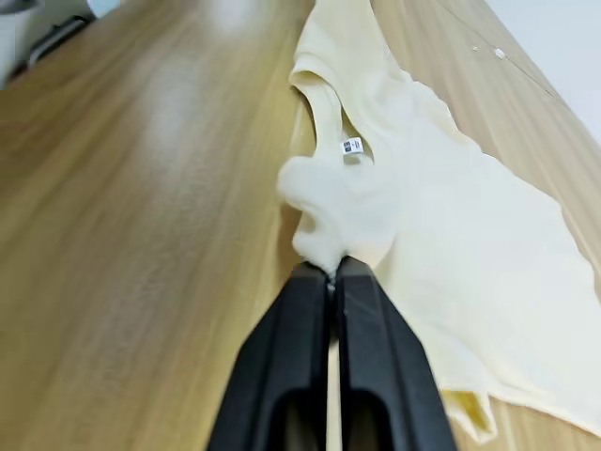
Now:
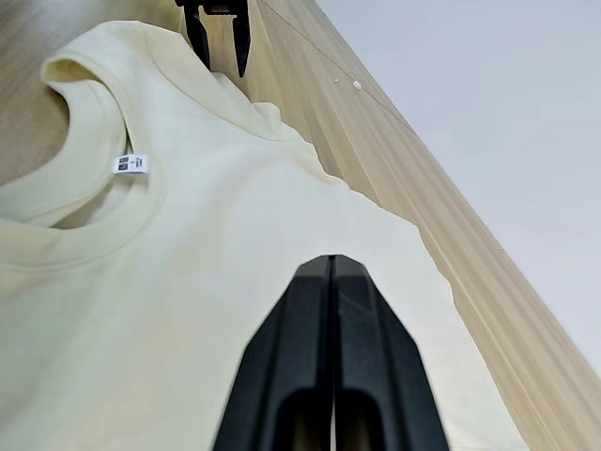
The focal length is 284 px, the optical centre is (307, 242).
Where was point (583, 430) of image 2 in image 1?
out of view
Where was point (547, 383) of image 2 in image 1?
out of view
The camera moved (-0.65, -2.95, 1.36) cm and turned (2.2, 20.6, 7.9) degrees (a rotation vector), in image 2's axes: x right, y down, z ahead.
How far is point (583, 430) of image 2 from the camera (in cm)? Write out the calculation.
Same point in image 1: out of view, so can't triangulate
Estimated depth: about 37.7 cm
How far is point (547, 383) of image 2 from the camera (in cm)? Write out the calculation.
Same point in image 1: out of view, so can't triangulate
Estimated depth: about 38.9 cm
